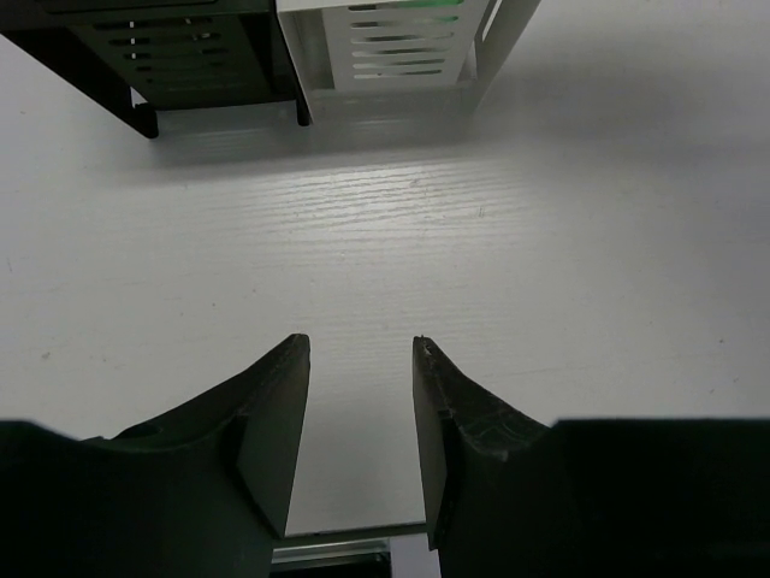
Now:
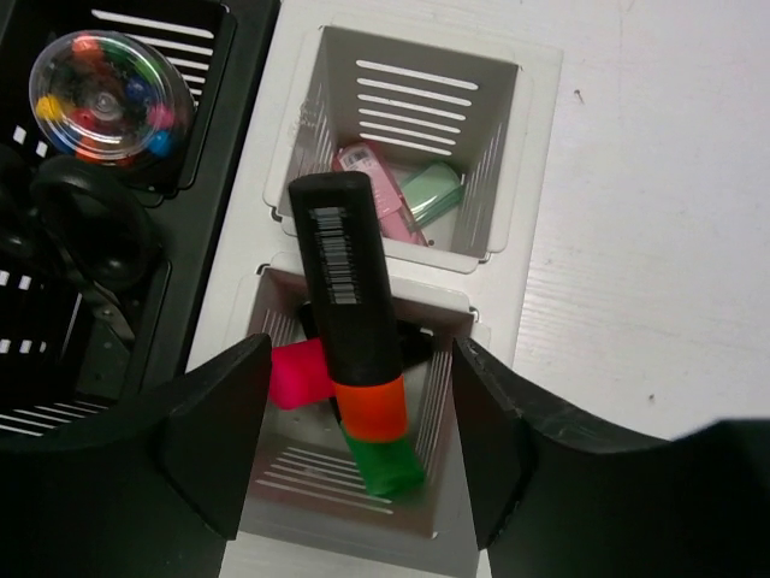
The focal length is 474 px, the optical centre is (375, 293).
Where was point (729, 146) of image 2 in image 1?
out of view
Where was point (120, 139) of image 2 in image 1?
out of view
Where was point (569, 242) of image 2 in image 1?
out of view
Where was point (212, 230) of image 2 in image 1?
out of view
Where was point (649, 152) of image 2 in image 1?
out of view
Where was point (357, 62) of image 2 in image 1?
out of view
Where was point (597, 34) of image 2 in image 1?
out of view
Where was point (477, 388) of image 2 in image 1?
on the gripper
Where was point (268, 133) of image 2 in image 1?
out of view
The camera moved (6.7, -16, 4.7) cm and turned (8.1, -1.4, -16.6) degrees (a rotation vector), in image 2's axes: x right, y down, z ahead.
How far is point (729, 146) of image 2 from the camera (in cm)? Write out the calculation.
In image 1: out of view, so can't triangulate
Estimated depth ≈ 30.9 cm
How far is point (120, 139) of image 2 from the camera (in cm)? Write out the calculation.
In image 1: out of view, so can't triangulate
Estimated depth ≈ 15.2 cm
